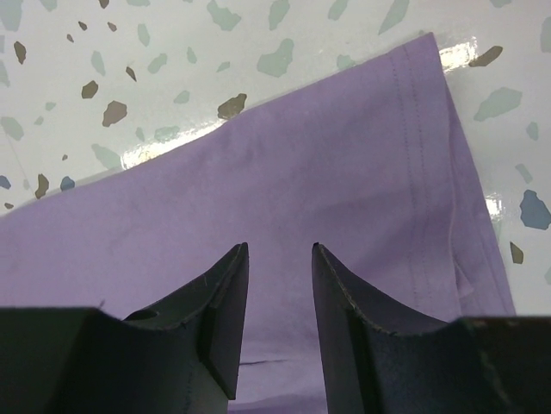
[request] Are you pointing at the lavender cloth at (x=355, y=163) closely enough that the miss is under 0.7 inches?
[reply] no
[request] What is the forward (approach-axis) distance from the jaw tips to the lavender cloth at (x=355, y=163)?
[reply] 52 millimeters
